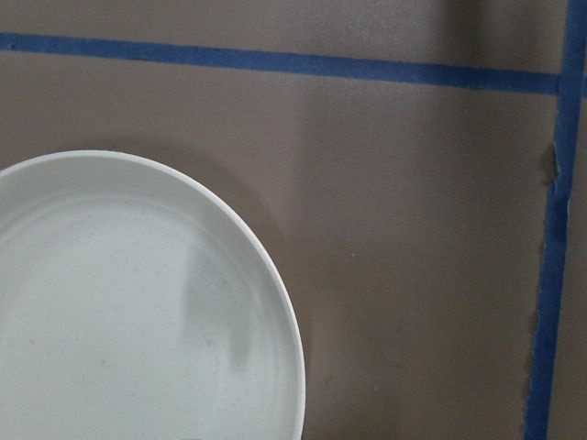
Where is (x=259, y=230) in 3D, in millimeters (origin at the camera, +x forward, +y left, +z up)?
(208, 17, -6)

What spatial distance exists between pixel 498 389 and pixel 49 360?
216 mm

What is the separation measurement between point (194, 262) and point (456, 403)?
5.41 inches

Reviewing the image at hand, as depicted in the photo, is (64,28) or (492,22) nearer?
(492,22)

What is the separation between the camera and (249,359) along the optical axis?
197 millimetres

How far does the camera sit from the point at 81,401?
0.209m

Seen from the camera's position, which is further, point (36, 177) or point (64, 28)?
point (64, 28)

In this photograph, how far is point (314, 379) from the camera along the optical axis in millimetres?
201

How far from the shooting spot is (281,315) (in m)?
0.186

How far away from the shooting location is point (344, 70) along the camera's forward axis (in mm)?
207

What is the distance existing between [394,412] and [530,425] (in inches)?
2.35

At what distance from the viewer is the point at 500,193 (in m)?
0.196

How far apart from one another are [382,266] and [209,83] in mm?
125

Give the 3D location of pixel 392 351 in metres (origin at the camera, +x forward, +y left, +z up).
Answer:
(0.197, -0.045, -0.062)

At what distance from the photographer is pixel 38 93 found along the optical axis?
22.6 centimetres

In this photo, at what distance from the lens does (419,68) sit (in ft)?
0.665

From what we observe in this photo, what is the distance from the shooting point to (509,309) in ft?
0.632

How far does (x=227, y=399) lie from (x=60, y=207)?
12.3 centimetres

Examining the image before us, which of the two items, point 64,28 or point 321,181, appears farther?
point 64,28

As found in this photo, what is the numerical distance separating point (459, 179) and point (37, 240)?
0.683ft

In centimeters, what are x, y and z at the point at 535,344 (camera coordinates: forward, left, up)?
(19.1, -10.8, -5.7)
